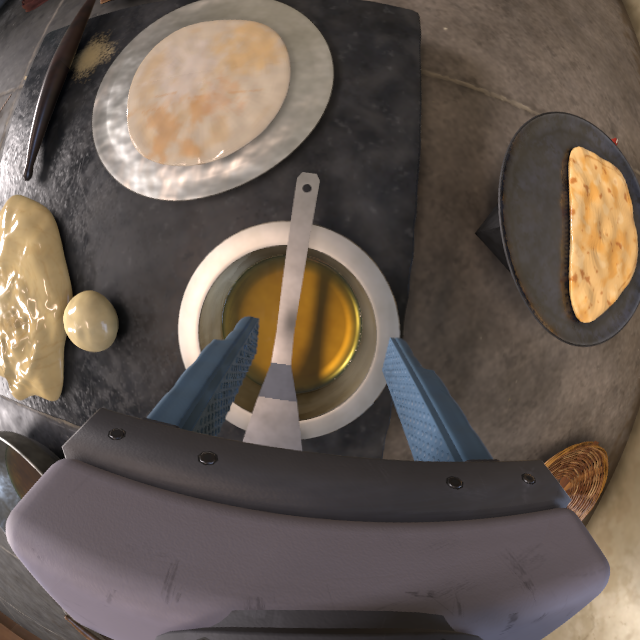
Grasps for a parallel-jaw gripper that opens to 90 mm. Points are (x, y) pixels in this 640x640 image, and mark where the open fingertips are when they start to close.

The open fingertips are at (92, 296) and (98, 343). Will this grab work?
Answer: No

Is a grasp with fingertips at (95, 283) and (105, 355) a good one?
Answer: Yes

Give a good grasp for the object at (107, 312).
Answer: [[88, 282], [104, 357]]

